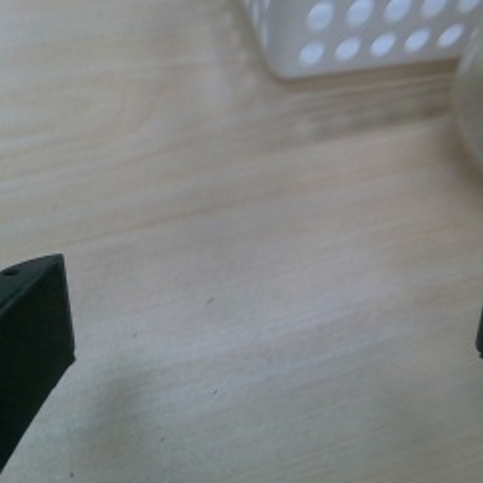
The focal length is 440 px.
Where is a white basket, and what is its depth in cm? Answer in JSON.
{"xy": [320, 35], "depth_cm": 15.2}
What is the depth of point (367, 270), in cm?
13.6
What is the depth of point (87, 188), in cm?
14.9
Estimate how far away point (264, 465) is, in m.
0.109
